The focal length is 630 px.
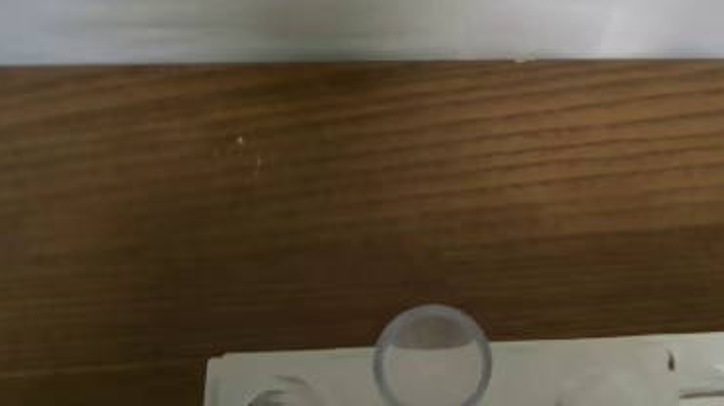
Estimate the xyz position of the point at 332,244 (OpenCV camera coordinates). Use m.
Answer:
(-0.010, 0.016, 0.238)

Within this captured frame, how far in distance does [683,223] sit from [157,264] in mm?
199

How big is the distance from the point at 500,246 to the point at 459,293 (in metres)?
0.024

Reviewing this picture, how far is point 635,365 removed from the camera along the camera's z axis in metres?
0.123

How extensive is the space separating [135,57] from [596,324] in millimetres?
212

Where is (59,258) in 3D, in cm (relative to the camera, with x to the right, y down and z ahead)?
(-10.7, 2.0, 24.3)

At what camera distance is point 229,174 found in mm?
253

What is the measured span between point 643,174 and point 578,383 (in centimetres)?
14.6

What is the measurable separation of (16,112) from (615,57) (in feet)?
0.813

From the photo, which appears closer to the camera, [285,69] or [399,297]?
[399,297]

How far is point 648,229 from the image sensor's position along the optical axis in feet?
0.763

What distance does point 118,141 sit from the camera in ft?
0.862

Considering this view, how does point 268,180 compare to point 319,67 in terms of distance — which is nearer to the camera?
point 268,180

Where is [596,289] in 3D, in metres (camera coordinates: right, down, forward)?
(0.087, 0.032, 0.223)

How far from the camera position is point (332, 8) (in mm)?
250

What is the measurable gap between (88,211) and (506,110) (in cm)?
16.6

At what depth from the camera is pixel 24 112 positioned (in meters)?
0.271

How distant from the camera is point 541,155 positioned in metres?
0.248

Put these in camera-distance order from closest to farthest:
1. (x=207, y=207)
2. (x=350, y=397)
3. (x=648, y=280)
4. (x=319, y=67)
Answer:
(x=350, y=397) → (x=648, y=280) → (x=207, y=207) → (x=319, y=67)

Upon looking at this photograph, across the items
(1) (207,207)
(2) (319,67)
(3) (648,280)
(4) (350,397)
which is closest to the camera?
(4) (350,397)

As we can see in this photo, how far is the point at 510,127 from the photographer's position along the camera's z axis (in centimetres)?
25.5

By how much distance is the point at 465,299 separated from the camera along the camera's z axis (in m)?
0.224

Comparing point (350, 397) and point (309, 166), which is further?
point (309, 166)
